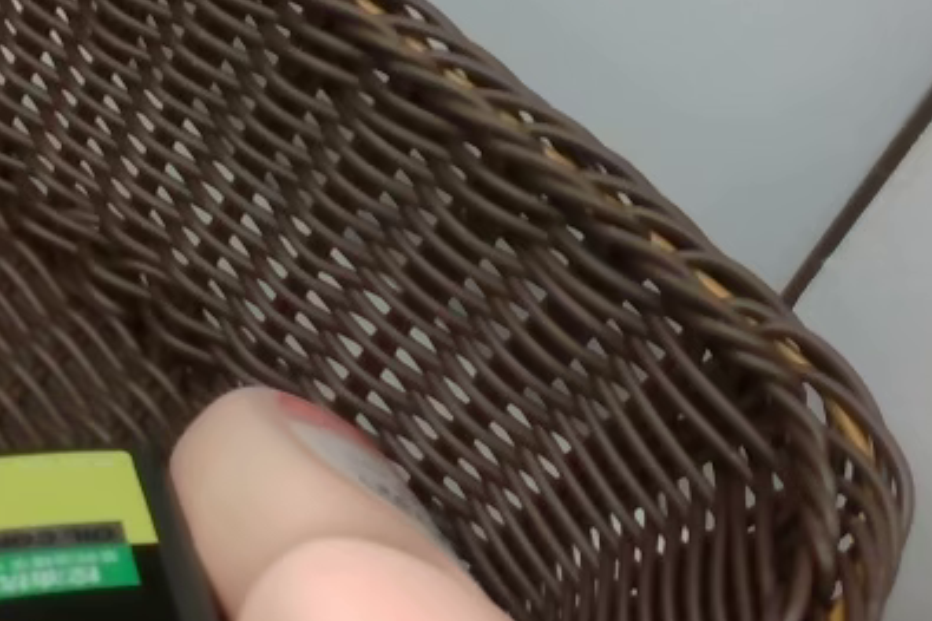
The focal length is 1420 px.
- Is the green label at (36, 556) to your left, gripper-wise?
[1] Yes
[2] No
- [1]
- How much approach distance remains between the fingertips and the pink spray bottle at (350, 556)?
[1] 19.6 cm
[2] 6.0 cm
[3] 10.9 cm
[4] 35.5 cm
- [2]
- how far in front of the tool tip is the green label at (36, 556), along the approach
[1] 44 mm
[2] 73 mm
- [2]
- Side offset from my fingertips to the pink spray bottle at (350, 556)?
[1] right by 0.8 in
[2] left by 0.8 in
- [2]
